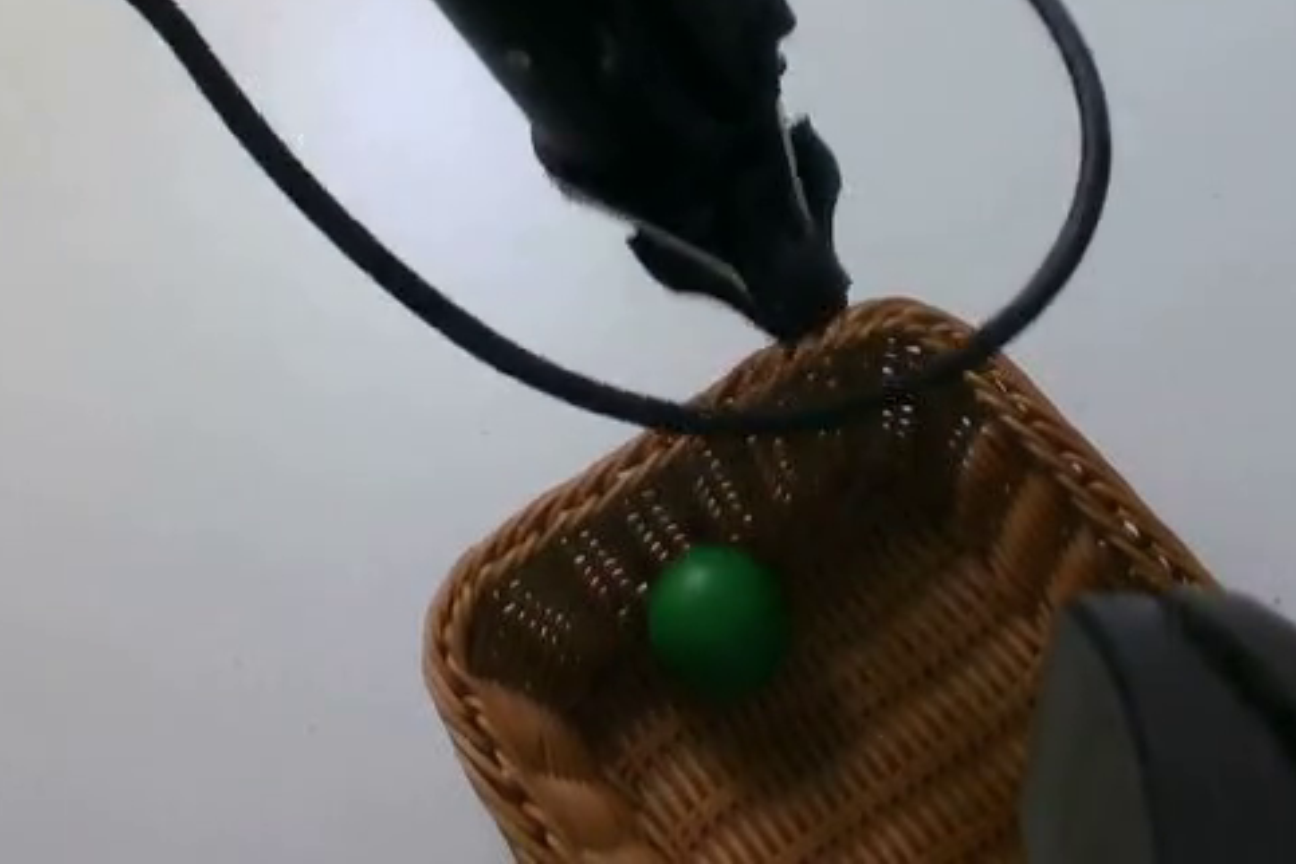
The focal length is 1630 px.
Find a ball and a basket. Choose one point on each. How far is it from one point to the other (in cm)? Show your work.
Ball: at (712, 615), depth ≈ 50.0 cm
Basket: at (540, 677), depth ≈ 50.5 cm
Difference across the image ≈ 5.6 cm
Depth difference = 50.5 − 50.0 = 0.5 cm
Distance = √(difference across the image² + depth difference²) = √(5.6² + 0.5²) = 5.6 cm
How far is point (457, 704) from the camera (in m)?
0.462
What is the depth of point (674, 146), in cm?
35.4
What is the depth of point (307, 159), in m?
0.645
